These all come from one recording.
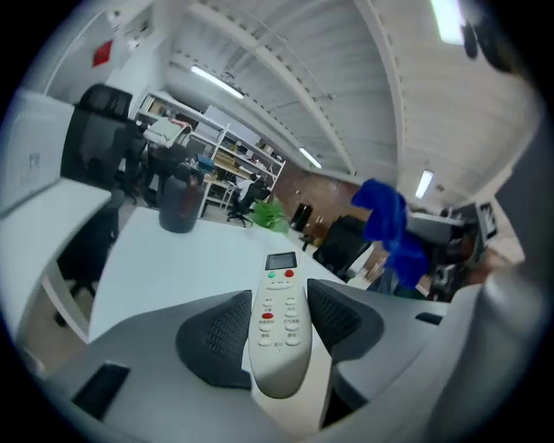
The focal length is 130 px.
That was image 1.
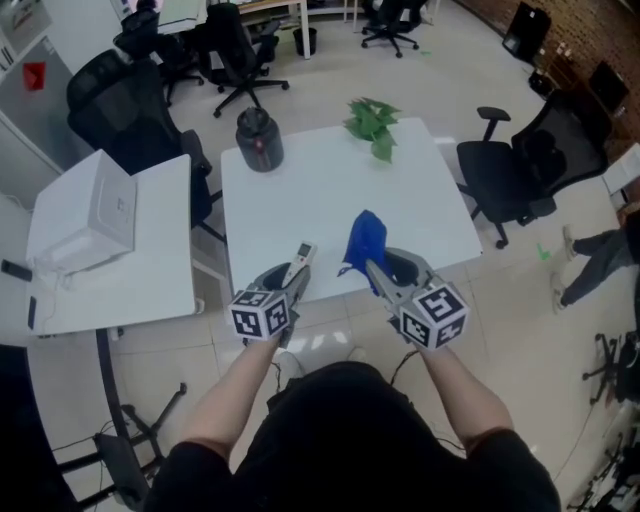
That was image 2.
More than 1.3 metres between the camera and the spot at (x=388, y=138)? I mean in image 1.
yes
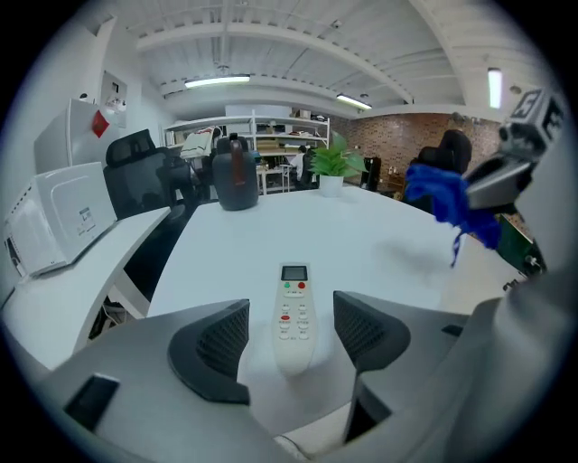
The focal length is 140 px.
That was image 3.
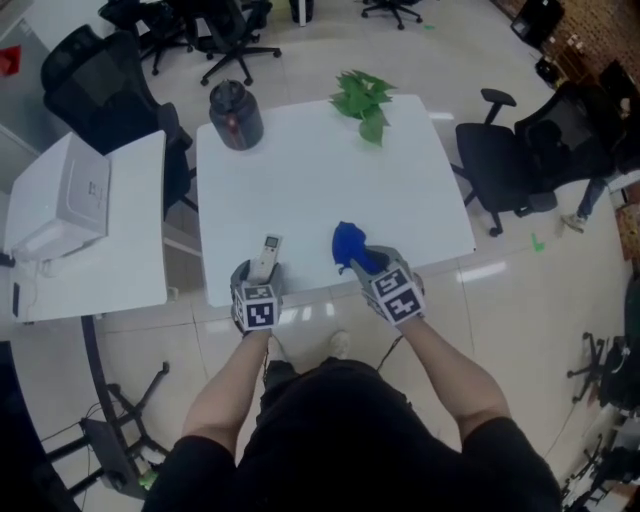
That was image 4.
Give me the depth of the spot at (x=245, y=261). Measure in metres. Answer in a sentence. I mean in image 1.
Measured from the camera, the spot at (x=245, y=261) is 0.43 metres away.
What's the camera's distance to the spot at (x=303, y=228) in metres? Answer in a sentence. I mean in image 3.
The scene depth at the spot at (x=303, y=228) is 0.31 metres.
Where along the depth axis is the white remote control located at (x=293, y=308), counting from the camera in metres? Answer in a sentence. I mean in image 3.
The camera sees the white remote control located at (x=293, y=308) at a depth of 0.12 metres.
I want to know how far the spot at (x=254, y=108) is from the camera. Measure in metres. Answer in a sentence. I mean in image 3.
In camera coordinates, the spot at (x=254, y=108) has a depth of 3.23 metres.
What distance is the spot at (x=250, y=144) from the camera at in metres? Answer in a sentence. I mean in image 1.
The spot at (x=250, y=144) appears at a camera distance of 2.92 metres.
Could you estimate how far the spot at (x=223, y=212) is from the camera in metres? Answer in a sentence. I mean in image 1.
The spot at (x=223, y=212) lies at roughly 3.01 metres from the camera.
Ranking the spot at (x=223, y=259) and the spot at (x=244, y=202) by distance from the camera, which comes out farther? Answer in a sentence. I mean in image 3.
Measured from the camera, the farther of the spot at (x=223, y=259) and the spot at (x=244, y=202) is the spot at (x=244, y=202).
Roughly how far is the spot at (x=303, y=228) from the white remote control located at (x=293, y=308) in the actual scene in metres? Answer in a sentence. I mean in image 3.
Measured point to point, the spot at (x=303, y=228) and the white remote control located at (x=293, y=308) are 0.21 metres apart.
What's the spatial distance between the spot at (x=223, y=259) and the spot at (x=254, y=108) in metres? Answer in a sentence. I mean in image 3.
The distance of the spot at (x=223, y=259) from the spot at (x=254, y=108) is about 4.87 metres.
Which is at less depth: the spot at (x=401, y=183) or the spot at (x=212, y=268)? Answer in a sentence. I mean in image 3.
From the camera's viewpoint, the closer of the spot at (x=401, y=183) and the spot at (x=212, y=268) is the spot at (x=212, y=268).
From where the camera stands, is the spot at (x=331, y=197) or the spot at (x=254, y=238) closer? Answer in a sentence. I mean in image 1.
Of the spot at (x=331, y=197) and the spot at (x=254, y=238), the camera is closer to the spot at (x=254, y=238).
